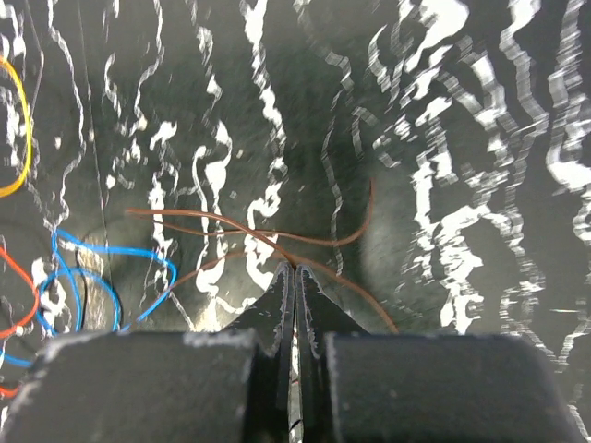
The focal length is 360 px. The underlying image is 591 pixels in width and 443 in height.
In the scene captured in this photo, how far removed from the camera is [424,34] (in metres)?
0.239

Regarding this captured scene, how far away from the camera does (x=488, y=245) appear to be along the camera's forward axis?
0.814 feet

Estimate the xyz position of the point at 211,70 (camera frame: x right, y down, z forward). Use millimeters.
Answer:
(-61, -108, 251)

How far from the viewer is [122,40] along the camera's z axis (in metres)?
0.253

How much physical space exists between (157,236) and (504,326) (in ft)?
0.842

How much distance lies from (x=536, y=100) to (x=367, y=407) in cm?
26.9

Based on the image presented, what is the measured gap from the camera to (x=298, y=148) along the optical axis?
0.251 m

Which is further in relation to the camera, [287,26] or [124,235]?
[124,235]

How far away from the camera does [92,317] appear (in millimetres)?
274

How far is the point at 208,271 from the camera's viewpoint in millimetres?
264

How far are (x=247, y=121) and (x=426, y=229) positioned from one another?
14.5 centimetres

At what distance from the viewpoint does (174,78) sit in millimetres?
253

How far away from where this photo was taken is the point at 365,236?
25.4cm

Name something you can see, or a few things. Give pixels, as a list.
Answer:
- blue cable (120, 249)
- brown cable (231, 221)

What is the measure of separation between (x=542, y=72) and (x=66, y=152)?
337 millimetres

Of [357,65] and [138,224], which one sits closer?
[357,65]

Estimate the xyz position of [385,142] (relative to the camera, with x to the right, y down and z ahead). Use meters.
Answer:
(0.059, -0.057, 0.247)
